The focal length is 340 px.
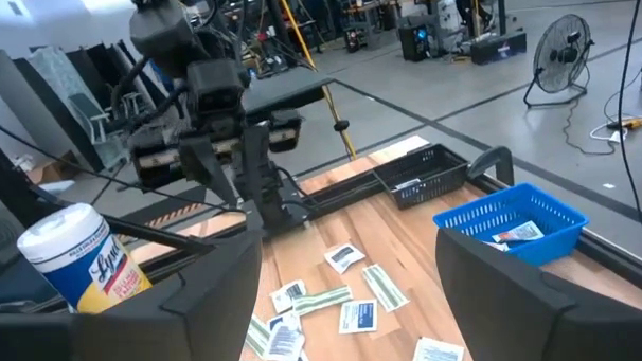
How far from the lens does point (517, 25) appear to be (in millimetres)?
4443

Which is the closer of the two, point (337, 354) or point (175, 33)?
point (175, 33)

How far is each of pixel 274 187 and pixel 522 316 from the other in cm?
60.5

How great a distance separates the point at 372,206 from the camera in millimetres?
670

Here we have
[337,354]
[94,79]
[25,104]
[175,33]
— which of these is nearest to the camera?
[175,33]

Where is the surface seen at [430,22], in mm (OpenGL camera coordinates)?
(1500, 2158, -4689)

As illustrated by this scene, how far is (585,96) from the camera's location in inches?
101.05

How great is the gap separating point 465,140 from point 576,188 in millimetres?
906

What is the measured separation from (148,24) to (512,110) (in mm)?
2976

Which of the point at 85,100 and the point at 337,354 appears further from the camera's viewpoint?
the point at 85,100

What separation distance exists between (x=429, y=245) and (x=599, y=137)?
2206 millimetres

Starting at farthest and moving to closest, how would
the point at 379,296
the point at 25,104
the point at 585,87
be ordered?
the point at 25,104 > the point at 585,87 > the point at 379,296

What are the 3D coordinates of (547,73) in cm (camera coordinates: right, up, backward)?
(168.4, 79.6, -254.3)

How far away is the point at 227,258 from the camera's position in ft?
0.26

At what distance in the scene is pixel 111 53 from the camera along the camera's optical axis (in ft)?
17.24

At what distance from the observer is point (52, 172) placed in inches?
187.20

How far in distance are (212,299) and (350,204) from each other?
636mm

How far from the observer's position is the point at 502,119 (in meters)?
2.67

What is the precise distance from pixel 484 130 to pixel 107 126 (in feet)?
15.44

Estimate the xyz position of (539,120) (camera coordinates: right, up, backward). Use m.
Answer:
(1.588, 0.438, -2.479)

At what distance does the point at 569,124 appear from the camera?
2311 millimetres

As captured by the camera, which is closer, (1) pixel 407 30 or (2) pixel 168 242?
(2) pixel 168 242

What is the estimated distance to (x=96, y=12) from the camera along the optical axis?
4.69 meters
